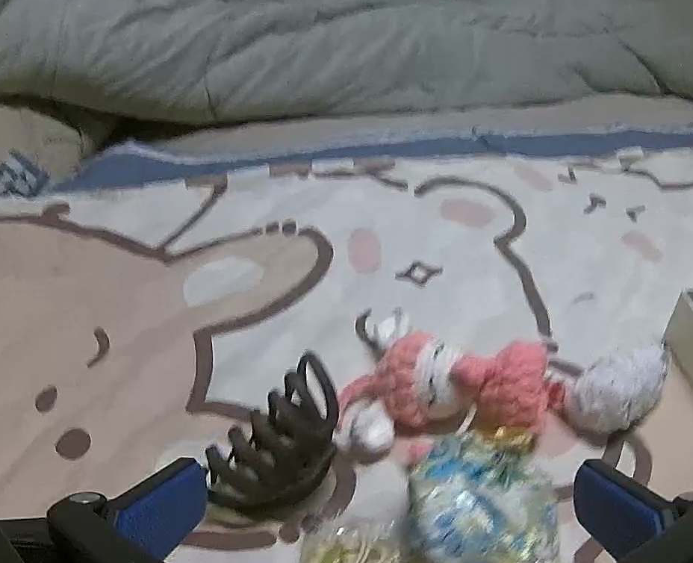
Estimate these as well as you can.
Input: What's the camera depth reading for point column 113, row 373 in centimeters?
Output: 36.1 cm
Input: Nearer to camera: point column 479, row 170, or point column 101, row 222?
Output: point column 101, row 222
Input: What's the distance to point column 507, row 545 from the camera position in centimeters?
Output: 21.7 cm
Input: What is the Euclidean distance between point column 429, row 19 and point column 113, row 373 in centimeters?
Output: 61.0 cm
Input: Point column 269, row 378 and point column 101, row 222: distance in centimeters?
Output: 23.3 cm
Input: How much is the distance from point column 507, row 545 to point column 479, row 170 in centimeters?
Output: 39.8 cm
Input: Along the viewing direction, how far away is point column 429, row 19 in centimeters?
Output: 70.6 cm
Input: Depth reading at point column 269, row 378 in centimeters?
Output: 35.8 cm
